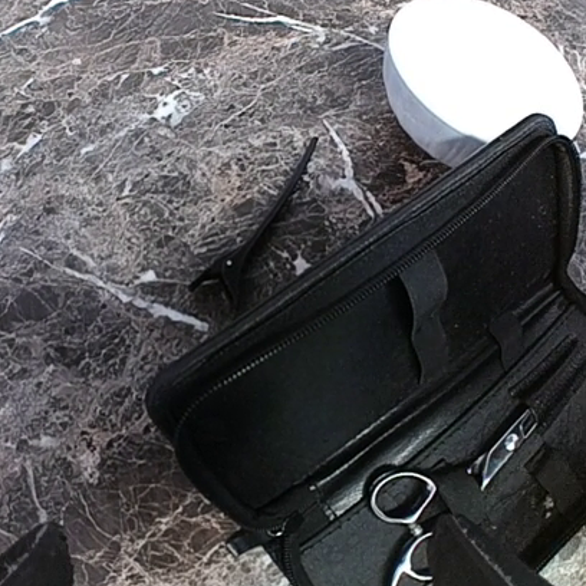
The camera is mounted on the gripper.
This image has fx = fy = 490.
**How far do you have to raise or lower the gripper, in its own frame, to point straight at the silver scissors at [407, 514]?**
down 8.9 centimeters

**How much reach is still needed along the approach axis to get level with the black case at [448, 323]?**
11.6 centimeters

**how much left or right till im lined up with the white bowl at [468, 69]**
right 11.4 centimeters

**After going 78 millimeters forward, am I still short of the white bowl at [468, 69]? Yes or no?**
yes

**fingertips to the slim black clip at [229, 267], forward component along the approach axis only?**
16.8 centimeters

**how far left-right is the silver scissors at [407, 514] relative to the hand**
right 7.3 centimeters

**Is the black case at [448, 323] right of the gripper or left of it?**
right

